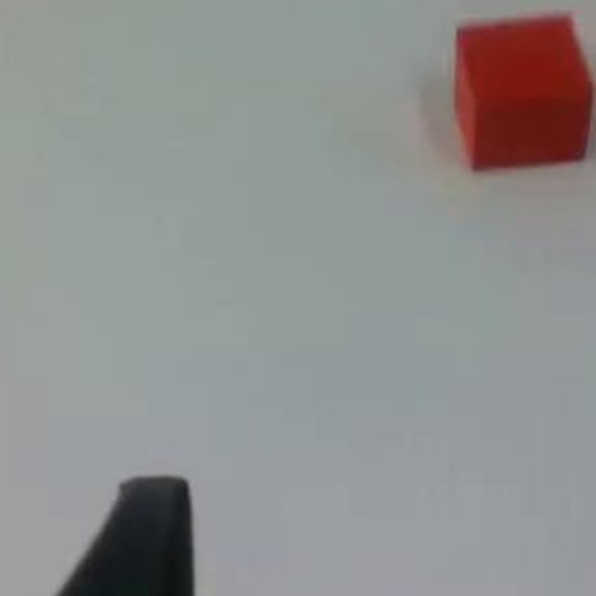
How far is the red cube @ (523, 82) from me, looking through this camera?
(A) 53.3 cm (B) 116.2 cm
A
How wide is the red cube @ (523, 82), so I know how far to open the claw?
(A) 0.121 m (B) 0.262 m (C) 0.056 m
C
